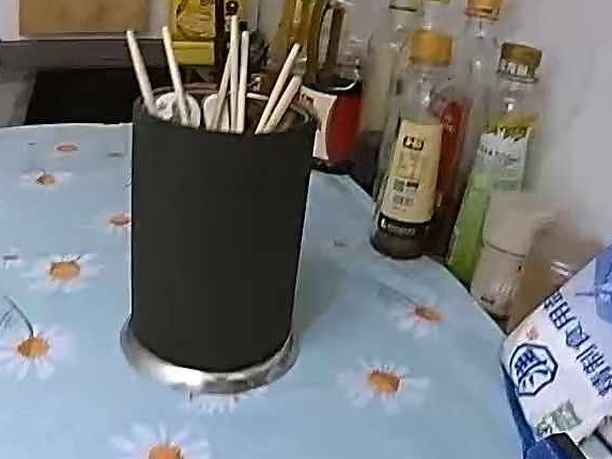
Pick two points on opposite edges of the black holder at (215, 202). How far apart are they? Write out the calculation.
Actual size ≈ 10.1 cm
Edge pixels: (132, 240), (300, 246)
Size in pixels = √((300 − 132)² + (246 − 240)²) = 168 px
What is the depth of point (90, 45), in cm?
124.2
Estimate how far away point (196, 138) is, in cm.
33.9
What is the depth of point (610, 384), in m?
0.372
